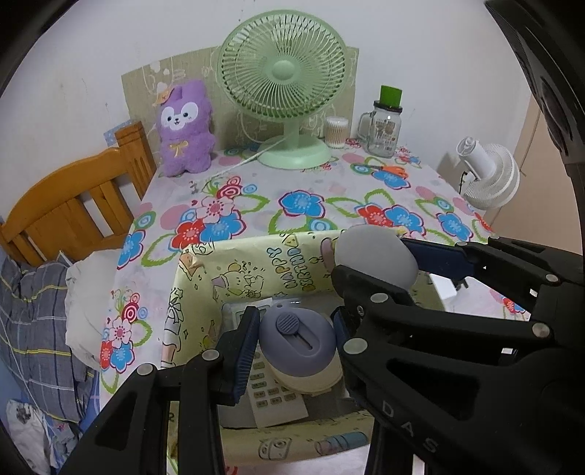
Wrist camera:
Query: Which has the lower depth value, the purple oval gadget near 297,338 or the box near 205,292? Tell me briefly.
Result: The purple oval gadget is closer to the camera.
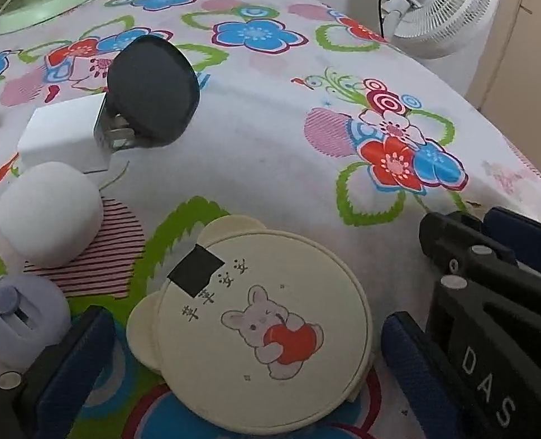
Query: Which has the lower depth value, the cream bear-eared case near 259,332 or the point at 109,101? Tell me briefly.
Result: The cream bear-eared case near 259,332 is closer to the camera.
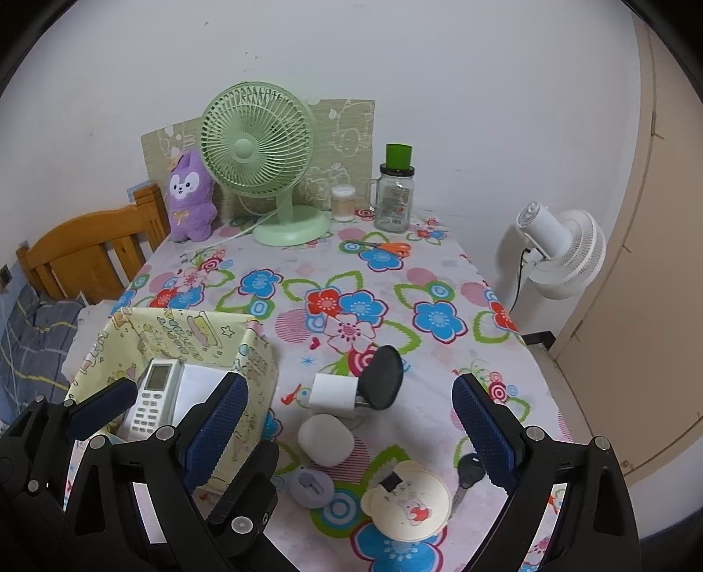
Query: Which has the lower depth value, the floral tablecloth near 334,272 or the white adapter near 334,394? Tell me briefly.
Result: The white adapter is closer to the camera.
